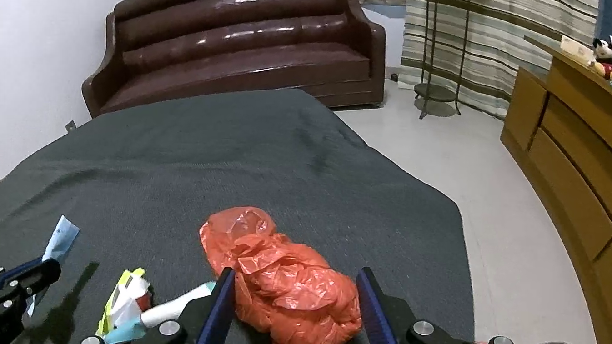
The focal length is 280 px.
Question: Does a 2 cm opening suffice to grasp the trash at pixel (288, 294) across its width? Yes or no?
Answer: no

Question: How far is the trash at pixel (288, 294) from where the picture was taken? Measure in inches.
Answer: The estimated depth of the trash at pixel (288, 294) from the camera is 4.0 in.

